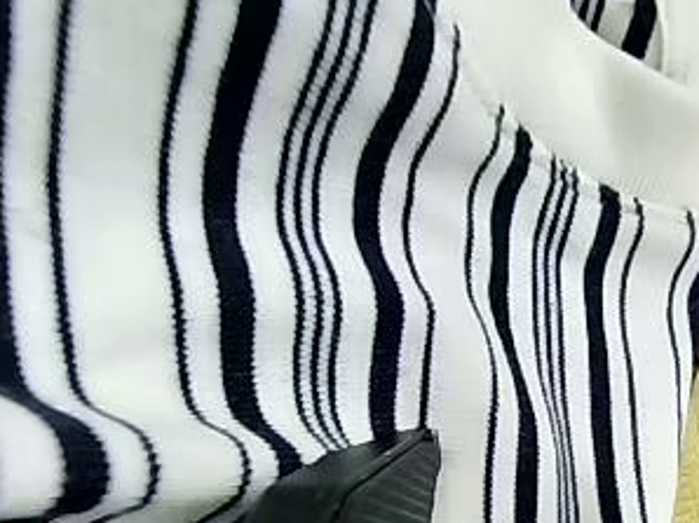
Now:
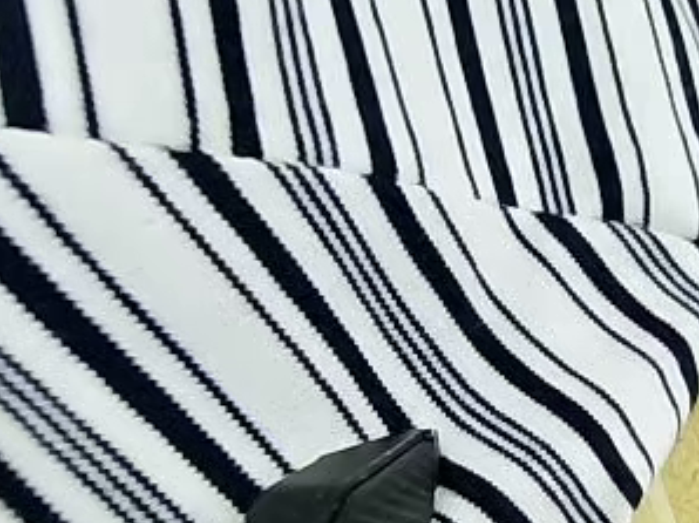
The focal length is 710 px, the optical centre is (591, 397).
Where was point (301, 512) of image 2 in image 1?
on the gripper
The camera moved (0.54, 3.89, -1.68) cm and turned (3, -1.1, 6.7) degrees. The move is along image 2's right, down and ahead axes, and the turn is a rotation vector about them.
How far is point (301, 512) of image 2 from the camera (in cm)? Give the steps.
In image 1: it moves with the camera, so can't triangulate
Depth ~ 7.1 cm
